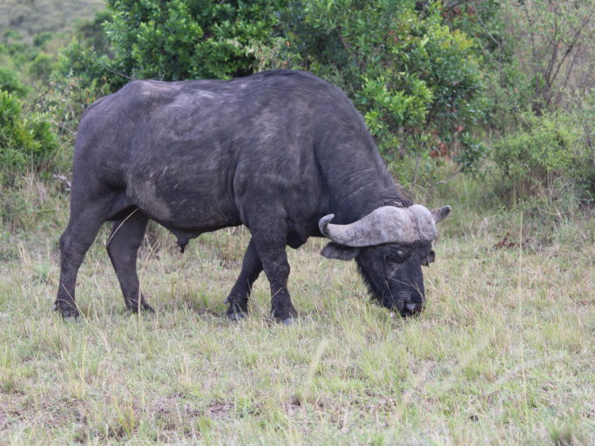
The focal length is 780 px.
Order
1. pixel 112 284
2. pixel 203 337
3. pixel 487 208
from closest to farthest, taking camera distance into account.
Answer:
pixel 203 337 → pixel 112 284 → pixel 487 208

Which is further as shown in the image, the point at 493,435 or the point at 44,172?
the point at 44,172

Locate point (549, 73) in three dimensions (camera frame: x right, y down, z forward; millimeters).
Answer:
(3671, -2179, 11362)

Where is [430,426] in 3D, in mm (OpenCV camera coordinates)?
(686, 1047, 4007)

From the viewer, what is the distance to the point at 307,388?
4.64m

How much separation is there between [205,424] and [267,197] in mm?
2733

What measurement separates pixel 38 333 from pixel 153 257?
315cm

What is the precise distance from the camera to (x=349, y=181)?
6.62 m

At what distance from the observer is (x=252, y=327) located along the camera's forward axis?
647cm

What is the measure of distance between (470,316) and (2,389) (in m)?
3.51

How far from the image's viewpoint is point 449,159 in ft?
40.7

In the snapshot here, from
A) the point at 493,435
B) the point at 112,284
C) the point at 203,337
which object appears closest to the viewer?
the point at 493,435

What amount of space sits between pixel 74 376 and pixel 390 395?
2092mm

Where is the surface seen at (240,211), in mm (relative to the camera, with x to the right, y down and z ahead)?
(-504, -103, 6822)

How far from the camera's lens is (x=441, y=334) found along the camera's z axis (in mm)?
5685

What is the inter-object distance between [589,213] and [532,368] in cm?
465

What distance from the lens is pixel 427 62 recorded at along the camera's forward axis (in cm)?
939

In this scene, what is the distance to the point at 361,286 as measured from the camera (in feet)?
25.3

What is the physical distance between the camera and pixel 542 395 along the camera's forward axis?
4.41 meters

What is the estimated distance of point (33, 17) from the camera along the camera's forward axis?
41585mm

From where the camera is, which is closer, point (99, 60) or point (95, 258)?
point (95, 258)

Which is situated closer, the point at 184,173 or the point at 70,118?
the point at 184,173

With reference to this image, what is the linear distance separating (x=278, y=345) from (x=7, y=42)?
112 feet
